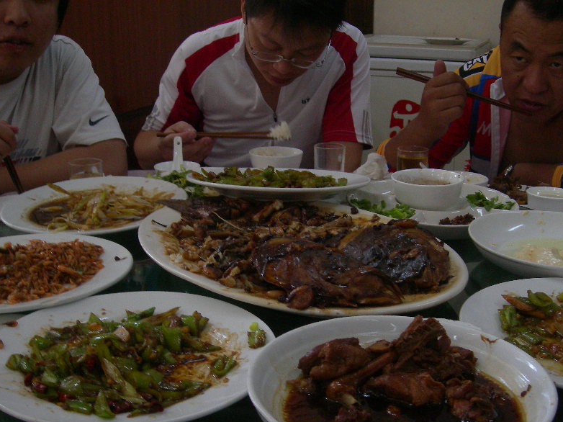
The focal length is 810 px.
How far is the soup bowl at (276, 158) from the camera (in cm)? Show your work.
Endpoints: (249, 157), (302, 157)
Real size ~ 9.7 cm
Size in the image = 302 - 249 = 53 px
Depth = focal length * real size / size in the image = 810 * 9.7 / 53 = 148.2 cm
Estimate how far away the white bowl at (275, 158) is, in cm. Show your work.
Endpoints: (249, 156), (303, 156)
Real size ~ 9.9 cm
Size in the image = 303 - 249 = 54 px
Depth = focal length * real size / size in the image = 810 * 9.9 / 54 = 148.5 cm
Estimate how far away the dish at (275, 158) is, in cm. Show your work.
Endpoints: (249, 157), (302, 157)
Real size ~ 9.8 cm
Size in the image = 302 - 249 = 53 px
Depth = focal length * real size / size in the image = 810 * 9.8 / 53 = 149.8 cm
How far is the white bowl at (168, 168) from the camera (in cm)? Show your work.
Endpoints: (153, 170), (199, 164)
Real size ~ 8.1 cm
Size in the image = sqrt((199 - 153)**2 + (170 - 164)**2) = 46 px
Depth = focal length * real size / size in the image = 810 * 8.1 / 46 = 142.6 cm
